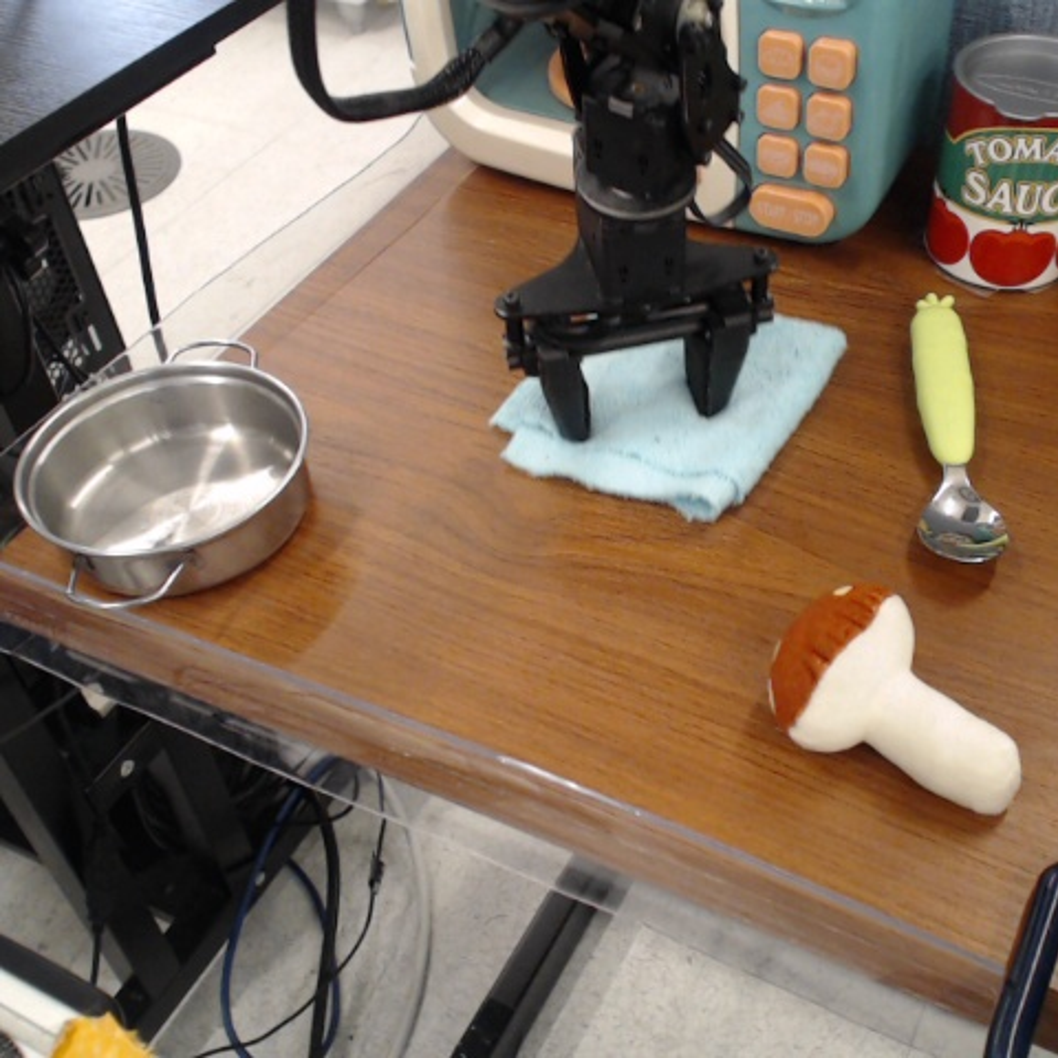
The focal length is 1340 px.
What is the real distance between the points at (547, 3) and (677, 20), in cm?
5.8
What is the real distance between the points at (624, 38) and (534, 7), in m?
0.028
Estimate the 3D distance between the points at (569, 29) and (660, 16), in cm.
2.9
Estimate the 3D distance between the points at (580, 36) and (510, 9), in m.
0.021
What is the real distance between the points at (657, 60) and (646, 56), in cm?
0.8
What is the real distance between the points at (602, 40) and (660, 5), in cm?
2.6
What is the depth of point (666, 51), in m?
0.388
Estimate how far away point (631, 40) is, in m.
0.366
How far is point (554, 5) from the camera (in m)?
0.336
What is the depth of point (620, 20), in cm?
35.6
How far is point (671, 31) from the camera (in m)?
0.383
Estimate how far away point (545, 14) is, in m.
0.350
